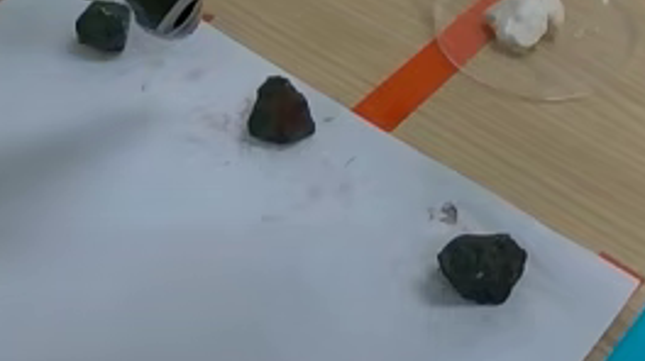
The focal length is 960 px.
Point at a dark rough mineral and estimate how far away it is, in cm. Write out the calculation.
Position in the image: (484, 264)
Endpoints: (440, 269), (524, 269)
Apparent span = 524 - 440 = 84 px
Actual span: about 2.9 cm
Depth = focal length * actual span / apparent span = 960 * 2.9 / 84 = 33.1 cm
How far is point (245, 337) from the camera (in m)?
0.322
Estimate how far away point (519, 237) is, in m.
0.353
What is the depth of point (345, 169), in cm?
37.1
